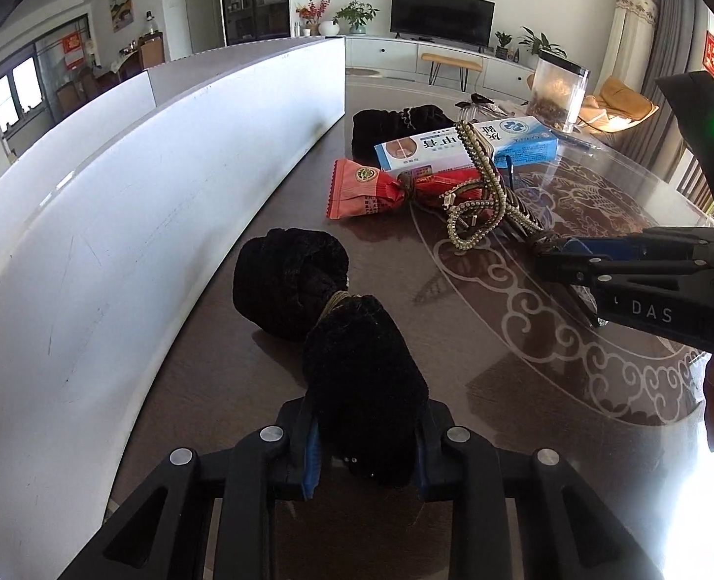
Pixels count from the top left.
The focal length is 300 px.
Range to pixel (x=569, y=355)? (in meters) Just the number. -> 0.14
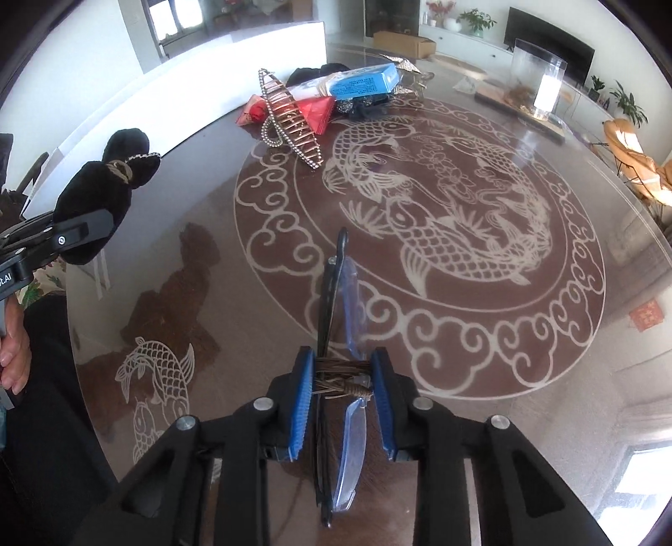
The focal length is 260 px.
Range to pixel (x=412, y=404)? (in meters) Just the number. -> 0.08
